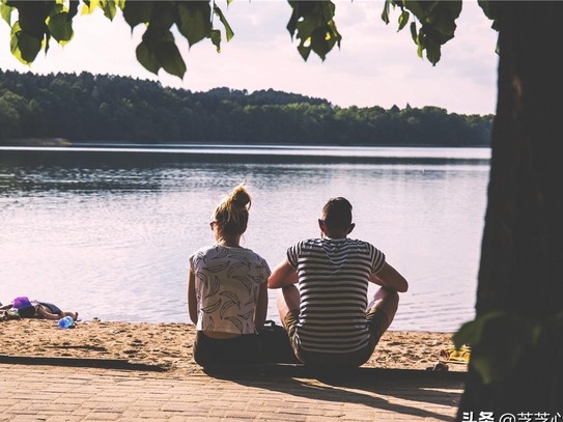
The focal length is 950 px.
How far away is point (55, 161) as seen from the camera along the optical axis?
7253 cm

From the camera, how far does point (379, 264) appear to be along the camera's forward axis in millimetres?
5291

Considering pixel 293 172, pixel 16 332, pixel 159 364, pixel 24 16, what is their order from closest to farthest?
pixel 24 16, pixel 159 364, pixel 16 332, pixel 293 172

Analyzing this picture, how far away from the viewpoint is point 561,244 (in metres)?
2.33

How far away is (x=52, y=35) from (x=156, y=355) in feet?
15.3

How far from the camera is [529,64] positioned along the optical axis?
236 centimetres

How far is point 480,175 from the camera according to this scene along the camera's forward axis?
197 feet

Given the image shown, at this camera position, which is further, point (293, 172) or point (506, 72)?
point (293, 172)

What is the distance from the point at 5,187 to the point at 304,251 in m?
37.8

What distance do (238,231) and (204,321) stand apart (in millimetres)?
569

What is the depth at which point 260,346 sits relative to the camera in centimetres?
571

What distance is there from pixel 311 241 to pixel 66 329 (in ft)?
15.2

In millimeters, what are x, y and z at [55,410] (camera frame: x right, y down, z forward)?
(-1098, 967, 4572)

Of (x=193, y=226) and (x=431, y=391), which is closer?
(x=431, y=391)

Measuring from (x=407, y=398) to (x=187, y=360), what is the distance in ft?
6.55

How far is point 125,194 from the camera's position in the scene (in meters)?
38.6

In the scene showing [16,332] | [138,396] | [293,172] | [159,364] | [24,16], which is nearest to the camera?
[24,16]

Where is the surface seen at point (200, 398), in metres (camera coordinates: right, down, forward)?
(-0.42, 0.96, 4.85)

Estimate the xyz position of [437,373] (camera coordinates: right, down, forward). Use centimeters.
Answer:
(93, 98, 568)

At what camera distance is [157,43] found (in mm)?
2752

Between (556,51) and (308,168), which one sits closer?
(556,51)

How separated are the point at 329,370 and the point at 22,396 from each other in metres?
1.69

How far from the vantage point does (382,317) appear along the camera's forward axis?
550 cm
